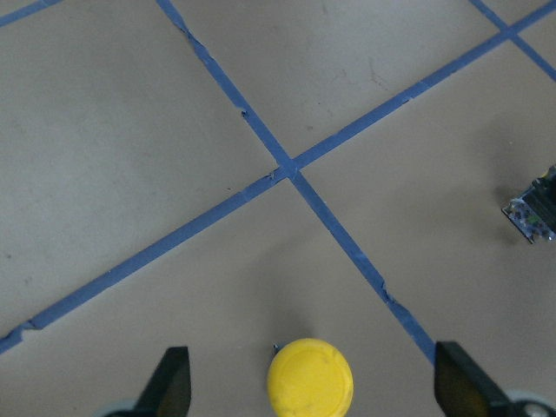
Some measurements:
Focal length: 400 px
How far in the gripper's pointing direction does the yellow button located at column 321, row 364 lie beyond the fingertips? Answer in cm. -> Something like 6 cm.
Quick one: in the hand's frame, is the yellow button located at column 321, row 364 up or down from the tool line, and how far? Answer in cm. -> It's 3 cm down in the gripper's frame.
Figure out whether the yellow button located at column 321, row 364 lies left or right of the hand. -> Looks like right.
